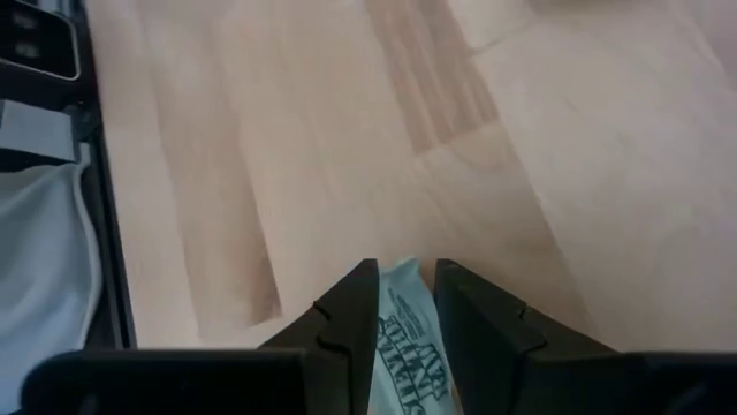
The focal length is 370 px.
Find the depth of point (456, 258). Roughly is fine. about 0.10 m
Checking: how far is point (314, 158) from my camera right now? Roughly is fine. about 0.13 m
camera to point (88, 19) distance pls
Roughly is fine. about 0.20 m
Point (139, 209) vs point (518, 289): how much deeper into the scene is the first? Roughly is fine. about 0.08 m
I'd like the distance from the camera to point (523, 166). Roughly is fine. about 0.09 m
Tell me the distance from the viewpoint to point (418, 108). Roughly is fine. about 0.11 m
